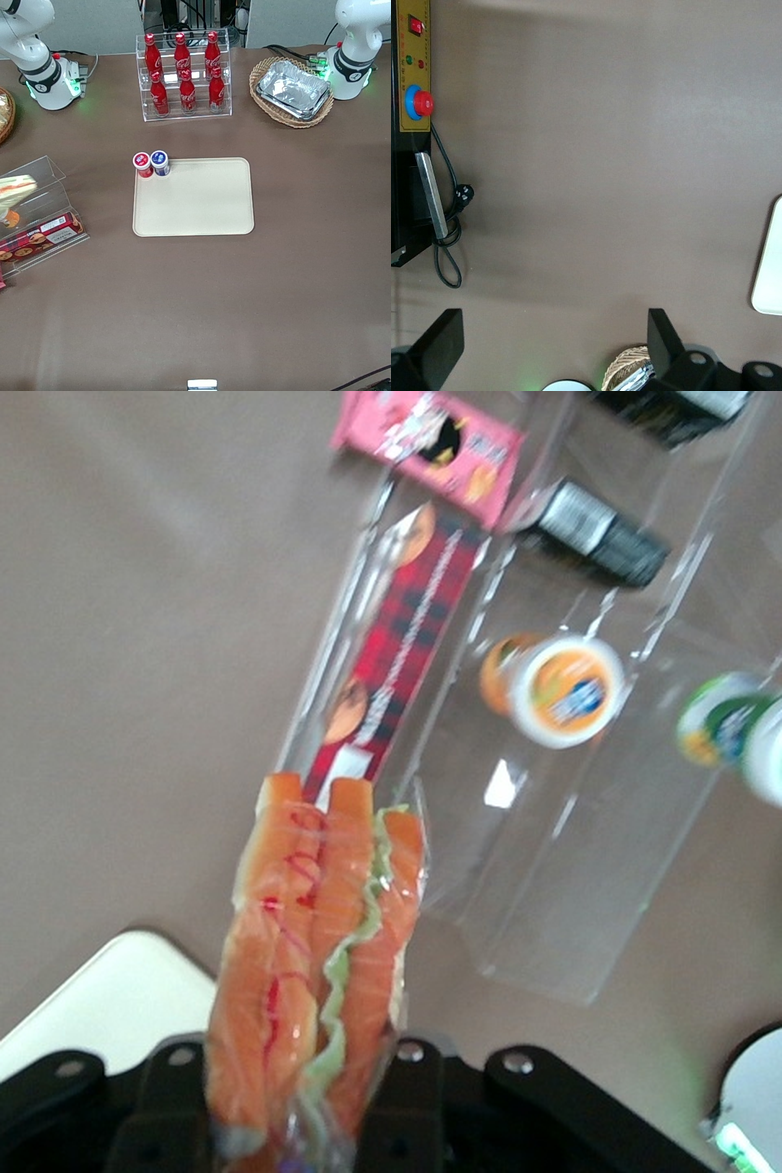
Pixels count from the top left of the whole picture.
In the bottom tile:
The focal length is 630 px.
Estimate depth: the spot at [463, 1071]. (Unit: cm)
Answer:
11 cm
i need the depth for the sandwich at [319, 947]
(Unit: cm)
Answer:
12 cm
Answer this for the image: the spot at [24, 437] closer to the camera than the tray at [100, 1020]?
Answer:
yes
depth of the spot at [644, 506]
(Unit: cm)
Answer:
47 cm
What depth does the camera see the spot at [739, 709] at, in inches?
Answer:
12 in
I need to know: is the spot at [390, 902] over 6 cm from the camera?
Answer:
yes
